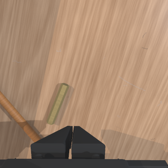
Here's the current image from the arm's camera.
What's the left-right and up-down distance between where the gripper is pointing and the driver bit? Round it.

0.02 m left, 0.01 m up

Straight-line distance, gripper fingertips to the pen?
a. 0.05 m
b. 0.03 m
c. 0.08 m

c

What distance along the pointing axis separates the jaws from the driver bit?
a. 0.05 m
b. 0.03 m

b

